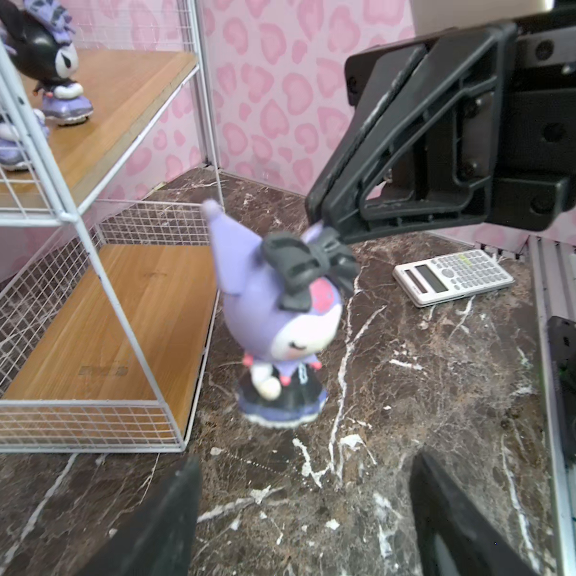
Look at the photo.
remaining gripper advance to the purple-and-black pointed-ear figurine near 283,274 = 1.0 cm.
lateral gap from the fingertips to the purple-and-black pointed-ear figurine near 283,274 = 0.5 cm to the left.
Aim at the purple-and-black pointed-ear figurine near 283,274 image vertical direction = Up.
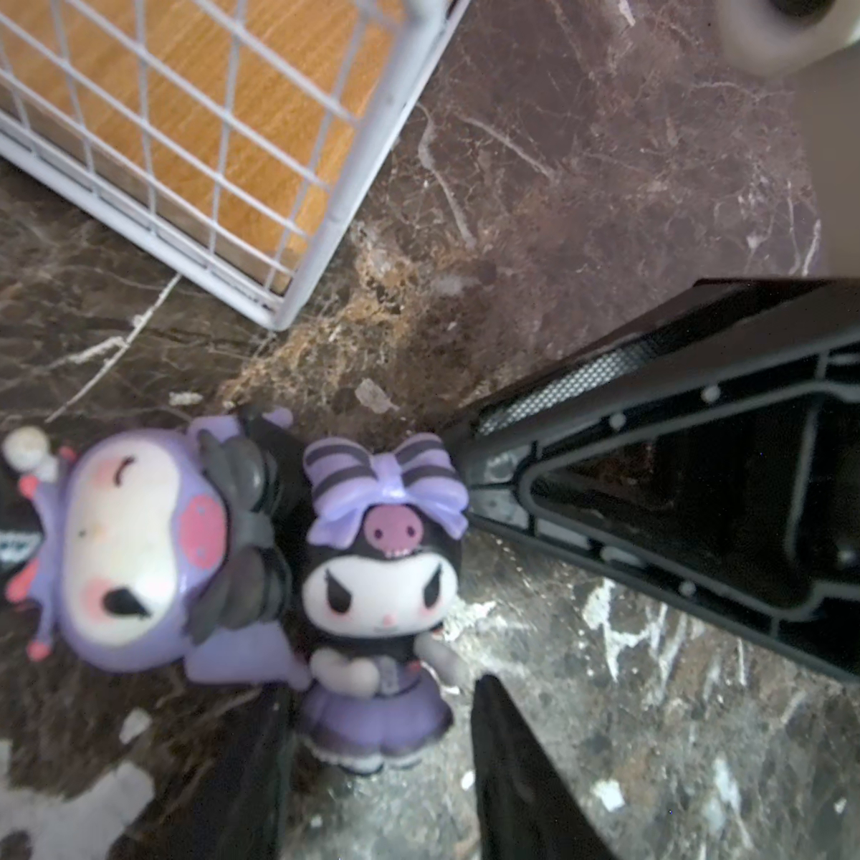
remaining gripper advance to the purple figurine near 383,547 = 0.5 cm.
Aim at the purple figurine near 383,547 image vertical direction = Up.
